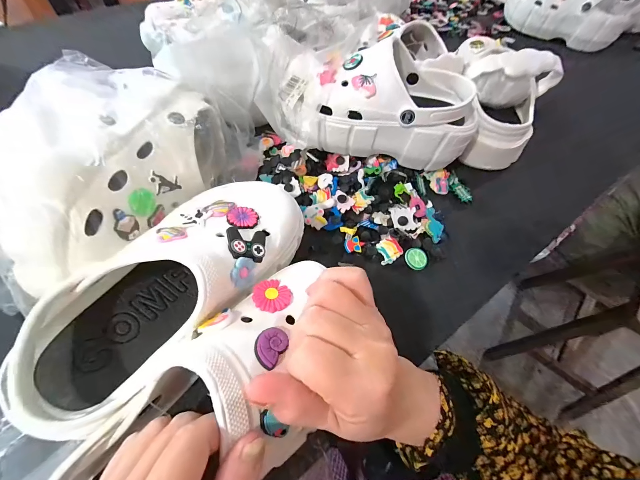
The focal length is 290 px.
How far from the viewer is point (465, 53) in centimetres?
47.8

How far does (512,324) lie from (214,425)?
135.7 centimetres

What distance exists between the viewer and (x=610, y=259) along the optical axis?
3.753 feet

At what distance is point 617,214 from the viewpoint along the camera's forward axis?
3.714ft

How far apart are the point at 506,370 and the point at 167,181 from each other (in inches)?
49.10

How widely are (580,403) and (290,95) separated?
1.258 m

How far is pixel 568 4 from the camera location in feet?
2.091

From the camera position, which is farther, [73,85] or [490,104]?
[490,104]

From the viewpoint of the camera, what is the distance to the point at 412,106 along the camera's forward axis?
0.323m

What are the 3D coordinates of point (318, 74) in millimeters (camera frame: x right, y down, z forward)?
(-2, -197, 341)

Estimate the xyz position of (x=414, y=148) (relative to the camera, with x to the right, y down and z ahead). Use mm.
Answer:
(118, -115, 357)

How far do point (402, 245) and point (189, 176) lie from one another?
248 millimetres

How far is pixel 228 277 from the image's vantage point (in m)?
0.205

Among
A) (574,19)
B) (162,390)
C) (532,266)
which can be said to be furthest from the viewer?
(532,266)

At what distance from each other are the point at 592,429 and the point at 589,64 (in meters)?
1.193

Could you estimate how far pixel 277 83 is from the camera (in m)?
0.350

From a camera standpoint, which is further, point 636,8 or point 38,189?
point 636,8

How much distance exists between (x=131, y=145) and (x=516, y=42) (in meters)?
0.891

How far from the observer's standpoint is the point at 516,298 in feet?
3.942

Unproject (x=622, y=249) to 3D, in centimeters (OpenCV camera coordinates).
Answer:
(117.1, 3.8, 110.6)

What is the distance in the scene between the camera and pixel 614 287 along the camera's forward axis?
115.5cm

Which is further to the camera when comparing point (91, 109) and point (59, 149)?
point (91, 109)

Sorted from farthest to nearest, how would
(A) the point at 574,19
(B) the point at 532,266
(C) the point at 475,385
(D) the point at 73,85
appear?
(B) the point at 532,266, (A) the point at 574,19, (D) the point at 73,85, (C) the point at 475,385
